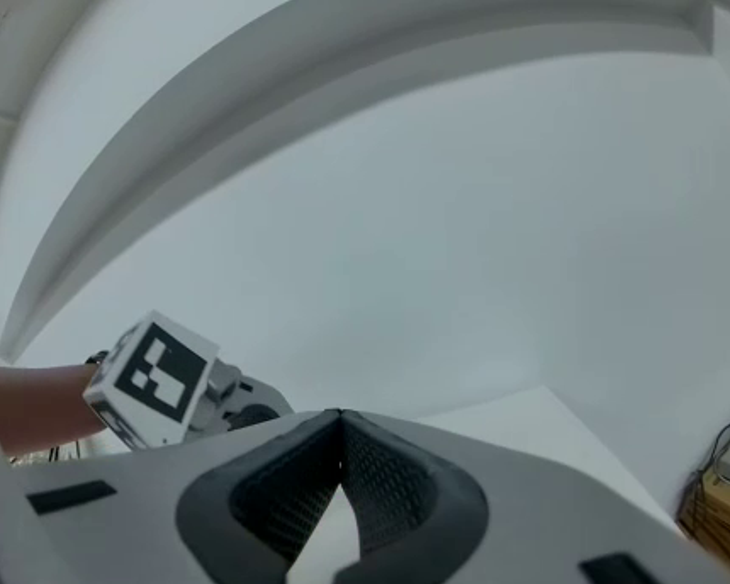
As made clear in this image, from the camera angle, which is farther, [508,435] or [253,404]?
[508,435]

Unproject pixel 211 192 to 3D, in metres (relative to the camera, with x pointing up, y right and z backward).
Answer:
(0.210, -0.323, -0.465)

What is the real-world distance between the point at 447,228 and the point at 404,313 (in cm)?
15.3

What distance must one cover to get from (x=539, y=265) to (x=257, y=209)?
50.4 centimetres

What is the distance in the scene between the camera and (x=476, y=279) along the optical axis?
0.392m

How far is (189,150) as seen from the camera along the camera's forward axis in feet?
1.529

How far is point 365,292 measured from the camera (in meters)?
0.427

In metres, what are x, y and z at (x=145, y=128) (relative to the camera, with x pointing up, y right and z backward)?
(0.332, -0.441, -0.355)

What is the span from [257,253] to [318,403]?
1.013 ft

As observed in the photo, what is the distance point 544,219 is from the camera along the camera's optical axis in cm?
36.3

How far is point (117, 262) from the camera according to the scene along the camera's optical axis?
54.6cm

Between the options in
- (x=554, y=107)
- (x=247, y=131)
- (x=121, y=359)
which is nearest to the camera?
(x=121, y=359)

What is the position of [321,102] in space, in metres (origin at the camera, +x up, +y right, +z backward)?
(0.355, -0.076, -0.408)

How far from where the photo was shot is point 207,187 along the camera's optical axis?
18.33 inches

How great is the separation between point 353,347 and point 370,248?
0.171m

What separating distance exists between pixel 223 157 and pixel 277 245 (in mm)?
241

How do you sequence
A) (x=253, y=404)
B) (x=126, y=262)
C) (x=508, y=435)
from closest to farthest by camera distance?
(x=253, y=404) → (x=508, y=435) → (x=126, y=262)

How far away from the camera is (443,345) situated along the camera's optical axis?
412 millimetres

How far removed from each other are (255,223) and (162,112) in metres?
0.303

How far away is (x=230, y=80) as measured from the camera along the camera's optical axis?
0.354 meters

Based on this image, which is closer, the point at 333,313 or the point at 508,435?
the point at 508,435

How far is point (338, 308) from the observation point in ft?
1.436

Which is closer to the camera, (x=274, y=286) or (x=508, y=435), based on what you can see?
(x=508, y=435)
